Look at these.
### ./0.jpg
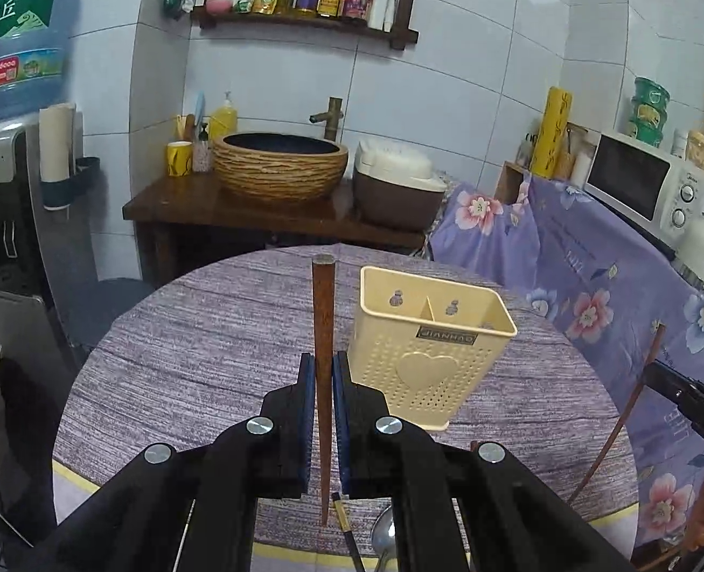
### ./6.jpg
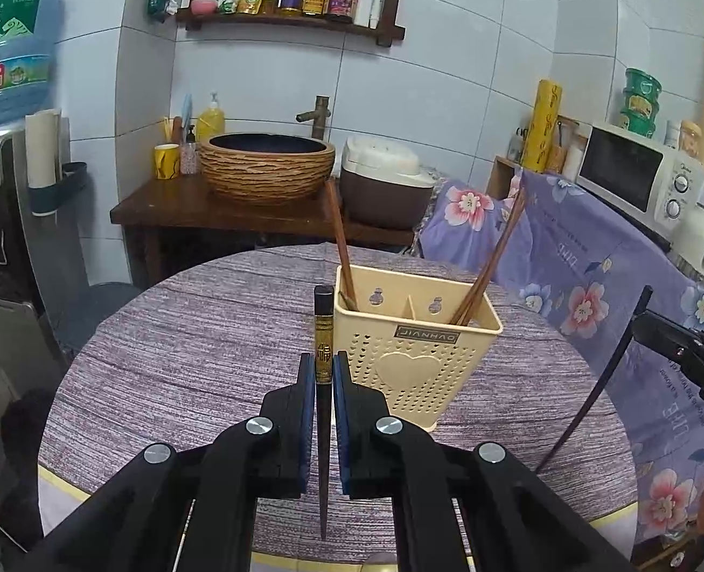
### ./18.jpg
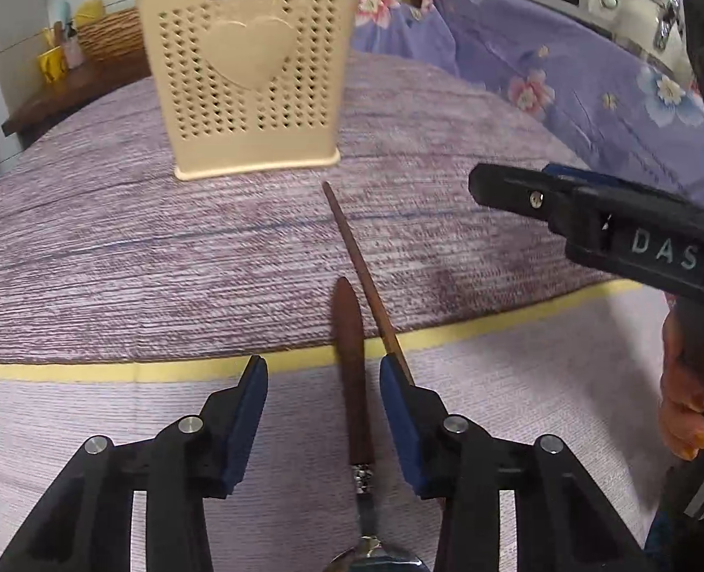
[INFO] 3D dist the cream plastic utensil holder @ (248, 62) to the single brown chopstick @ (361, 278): 150mm
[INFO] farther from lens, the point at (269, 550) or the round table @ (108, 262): the round table @ (108, 262)
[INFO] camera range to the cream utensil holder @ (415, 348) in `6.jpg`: 259mm
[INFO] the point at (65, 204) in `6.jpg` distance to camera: 615mm
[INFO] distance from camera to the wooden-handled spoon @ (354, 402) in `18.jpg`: 139mm
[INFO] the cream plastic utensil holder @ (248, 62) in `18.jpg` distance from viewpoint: 163mm
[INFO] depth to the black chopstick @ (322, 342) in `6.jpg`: 116mm
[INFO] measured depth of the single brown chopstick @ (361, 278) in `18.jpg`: 180mm
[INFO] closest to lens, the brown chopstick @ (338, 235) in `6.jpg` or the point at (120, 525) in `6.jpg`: the point at (120, 525) in `6.jpg`
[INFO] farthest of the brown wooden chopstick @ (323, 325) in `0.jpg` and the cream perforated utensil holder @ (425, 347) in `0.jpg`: the cream perforated utensil holder
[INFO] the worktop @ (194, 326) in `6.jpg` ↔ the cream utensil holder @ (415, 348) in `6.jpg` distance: 293mm
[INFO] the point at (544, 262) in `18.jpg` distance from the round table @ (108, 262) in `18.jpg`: 296mm
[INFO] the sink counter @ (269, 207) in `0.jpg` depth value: 783mm
